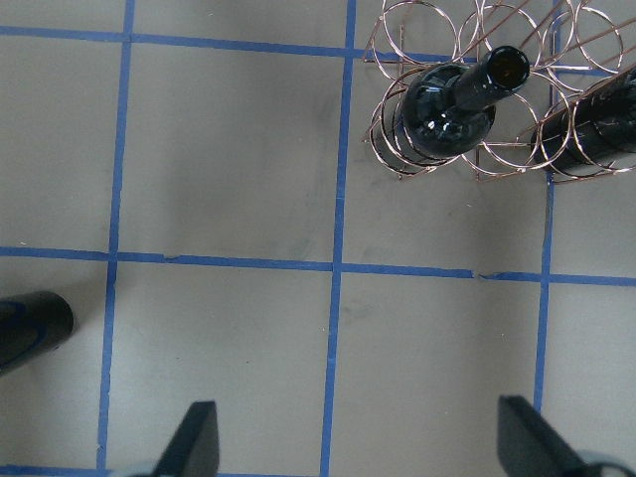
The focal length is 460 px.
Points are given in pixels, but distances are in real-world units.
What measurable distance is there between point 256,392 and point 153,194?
0.24 metres

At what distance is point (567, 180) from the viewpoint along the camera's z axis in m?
0.50

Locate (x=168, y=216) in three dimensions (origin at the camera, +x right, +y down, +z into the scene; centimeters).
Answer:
(-16.9, -2.1, 50.0)

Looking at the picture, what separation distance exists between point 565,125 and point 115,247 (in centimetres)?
47.2

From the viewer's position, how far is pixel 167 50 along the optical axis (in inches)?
19.62

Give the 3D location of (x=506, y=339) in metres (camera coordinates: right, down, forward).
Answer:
(0.206, 0.117, 0.519)

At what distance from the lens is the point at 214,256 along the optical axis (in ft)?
1.65

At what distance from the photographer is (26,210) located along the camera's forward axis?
19.42 inches

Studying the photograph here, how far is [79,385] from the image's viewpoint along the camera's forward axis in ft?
1.63

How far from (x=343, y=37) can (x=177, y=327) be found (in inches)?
14.47

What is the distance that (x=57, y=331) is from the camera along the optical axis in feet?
1.51

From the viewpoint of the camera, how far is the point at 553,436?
0.12 m

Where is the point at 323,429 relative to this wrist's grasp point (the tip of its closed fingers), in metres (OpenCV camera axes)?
(-0.011, 0.156, 0.350)

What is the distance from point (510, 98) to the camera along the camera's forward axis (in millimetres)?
516

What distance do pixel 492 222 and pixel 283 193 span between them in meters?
0.24

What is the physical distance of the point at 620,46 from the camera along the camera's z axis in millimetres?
522

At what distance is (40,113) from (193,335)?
0.954ft

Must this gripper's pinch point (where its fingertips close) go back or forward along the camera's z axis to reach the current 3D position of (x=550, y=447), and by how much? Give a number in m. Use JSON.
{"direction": "back", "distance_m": 0.046}

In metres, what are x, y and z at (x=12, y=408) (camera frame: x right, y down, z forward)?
(-0.338, 0.188, 0.494)

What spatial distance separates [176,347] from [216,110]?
0.26 meters

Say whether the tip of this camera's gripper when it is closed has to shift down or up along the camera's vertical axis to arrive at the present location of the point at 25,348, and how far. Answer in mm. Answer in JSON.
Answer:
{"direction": "down", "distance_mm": 40}

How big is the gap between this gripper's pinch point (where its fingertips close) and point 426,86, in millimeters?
257
